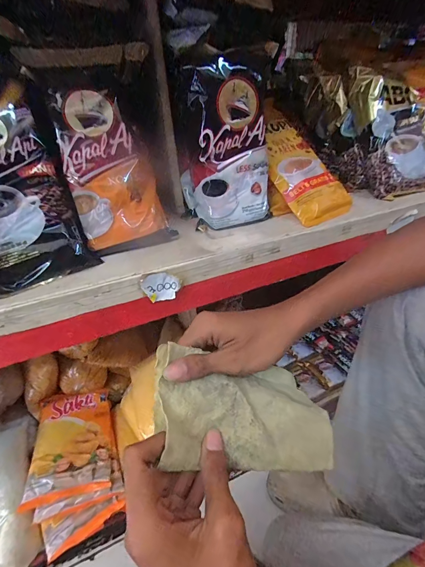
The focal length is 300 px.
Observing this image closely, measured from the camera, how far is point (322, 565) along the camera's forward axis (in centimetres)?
31.3

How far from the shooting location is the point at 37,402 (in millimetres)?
599

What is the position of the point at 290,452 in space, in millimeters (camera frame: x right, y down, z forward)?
(62, 134, 236)

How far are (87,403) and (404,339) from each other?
0.569 metres

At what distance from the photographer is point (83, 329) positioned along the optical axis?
31.9 centimetres

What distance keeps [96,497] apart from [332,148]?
0.742 m

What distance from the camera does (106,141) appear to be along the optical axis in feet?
1.132

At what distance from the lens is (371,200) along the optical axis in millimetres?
517

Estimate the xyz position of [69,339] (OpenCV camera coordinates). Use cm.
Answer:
(-15.3, 6.0, 31.7)

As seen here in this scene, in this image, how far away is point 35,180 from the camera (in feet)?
1.054

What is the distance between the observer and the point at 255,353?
10.34 inches

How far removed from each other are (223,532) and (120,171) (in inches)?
14.01

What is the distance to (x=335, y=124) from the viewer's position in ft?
1.782

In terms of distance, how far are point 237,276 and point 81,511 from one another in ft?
1.480

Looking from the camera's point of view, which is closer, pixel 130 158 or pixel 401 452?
pixel 130 158

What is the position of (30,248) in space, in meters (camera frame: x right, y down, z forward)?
(-0.194, -0.038, 0.315)

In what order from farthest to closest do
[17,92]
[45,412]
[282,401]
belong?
[45,412] → [17,92] → [282,401]

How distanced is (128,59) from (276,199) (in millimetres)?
265

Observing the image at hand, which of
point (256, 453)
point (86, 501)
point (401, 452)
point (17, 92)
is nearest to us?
point (256, 453)

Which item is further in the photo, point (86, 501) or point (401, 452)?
point (86, 501)

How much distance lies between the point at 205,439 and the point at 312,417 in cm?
9.3

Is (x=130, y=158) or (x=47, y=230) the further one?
(x=130, y=158)

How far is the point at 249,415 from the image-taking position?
24.2cm
